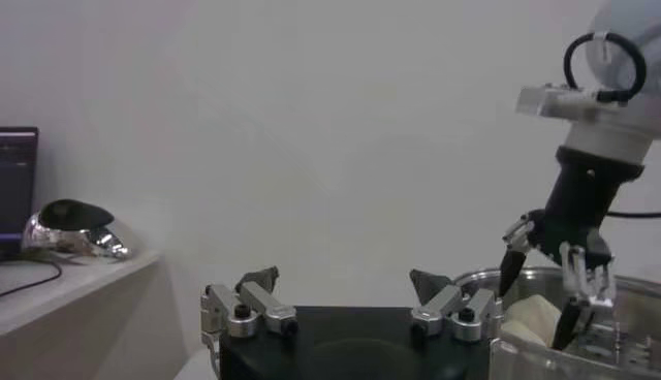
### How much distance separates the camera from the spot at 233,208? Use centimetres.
Around 68.2 cm.

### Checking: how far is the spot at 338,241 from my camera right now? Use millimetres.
Around 677 mm.

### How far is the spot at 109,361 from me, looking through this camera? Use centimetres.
Around 72.5 cm.

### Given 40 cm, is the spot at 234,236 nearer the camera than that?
No.

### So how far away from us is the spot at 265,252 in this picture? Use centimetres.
Around 68.7 cm.

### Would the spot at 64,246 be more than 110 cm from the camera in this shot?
No.

